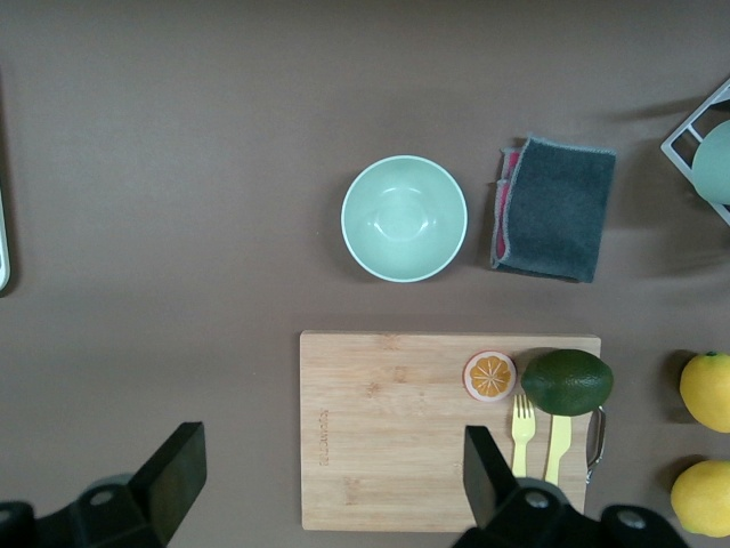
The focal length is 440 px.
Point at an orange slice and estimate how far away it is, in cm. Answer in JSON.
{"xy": [491, 373], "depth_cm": 48.0}
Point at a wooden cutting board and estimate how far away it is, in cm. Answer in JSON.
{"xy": [389, 408], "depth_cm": 49.0}
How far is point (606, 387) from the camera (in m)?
0.427
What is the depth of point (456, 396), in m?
0.487
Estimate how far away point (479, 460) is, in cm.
12.6
